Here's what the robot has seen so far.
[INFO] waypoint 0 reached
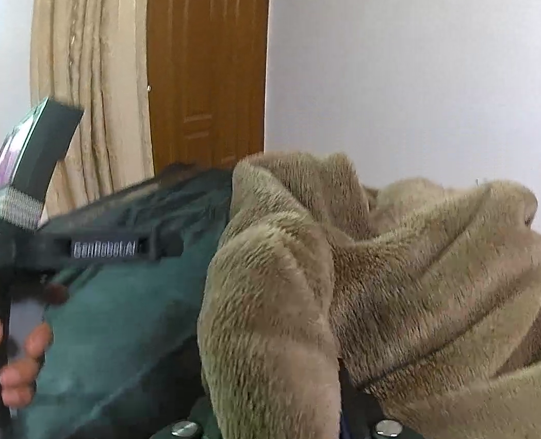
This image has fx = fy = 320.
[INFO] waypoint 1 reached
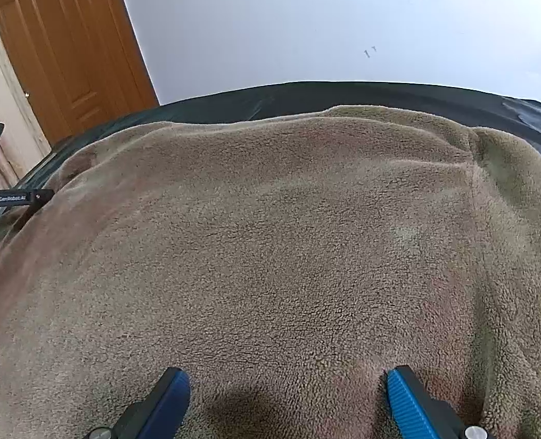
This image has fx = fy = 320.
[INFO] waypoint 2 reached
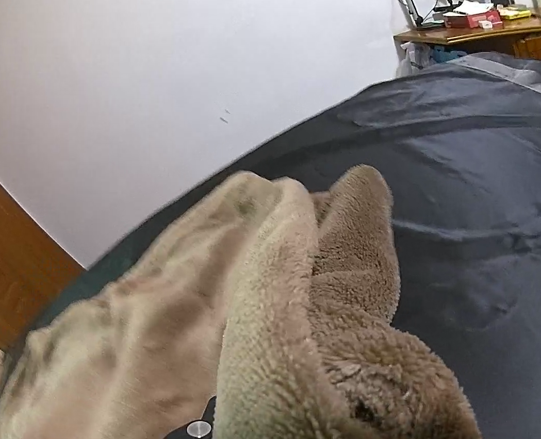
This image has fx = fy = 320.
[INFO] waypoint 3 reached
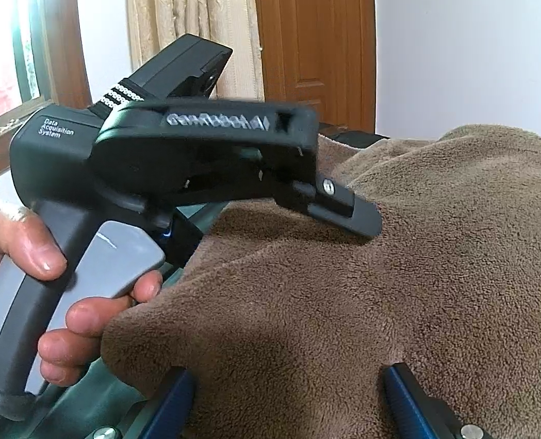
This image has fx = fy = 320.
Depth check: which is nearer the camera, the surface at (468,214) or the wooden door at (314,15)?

The surface at (468,214)

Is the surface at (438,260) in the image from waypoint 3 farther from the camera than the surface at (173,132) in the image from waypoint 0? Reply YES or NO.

NO

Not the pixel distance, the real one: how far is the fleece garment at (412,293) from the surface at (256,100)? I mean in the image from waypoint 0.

~1.899 m

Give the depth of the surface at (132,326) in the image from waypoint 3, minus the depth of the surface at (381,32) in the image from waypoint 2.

-1.148 m

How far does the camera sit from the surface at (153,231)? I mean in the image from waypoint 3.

~0.141 m

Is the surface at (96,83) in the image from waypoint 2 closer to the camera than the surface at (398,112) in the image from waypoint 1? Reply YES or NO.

NO

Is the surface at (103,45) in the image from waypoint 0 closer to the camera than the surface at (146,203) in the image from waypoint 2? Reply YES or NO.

YES

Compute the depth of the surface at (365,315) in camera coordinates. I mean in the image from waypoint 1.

~0.126 m

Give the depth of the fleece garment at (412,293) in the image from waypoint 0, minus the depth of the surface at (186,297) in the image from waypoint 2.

-0.071 m

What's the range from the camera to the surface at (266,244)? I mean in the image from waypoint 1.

~0.171 m

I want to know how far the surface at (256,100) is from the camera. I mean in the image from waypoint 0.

~1.856 m

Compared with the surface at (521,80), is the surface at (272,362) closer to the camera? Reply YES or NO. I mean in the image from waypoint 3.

YES

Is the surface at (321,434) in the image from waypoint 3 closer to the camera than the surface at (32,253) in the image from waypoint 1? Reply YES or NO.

YES

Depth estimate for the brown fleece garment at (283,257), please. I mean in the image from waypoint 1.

~0.161 m

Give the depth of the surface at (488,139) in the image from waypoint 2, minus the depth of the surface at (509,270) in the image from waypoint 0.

0.104 m

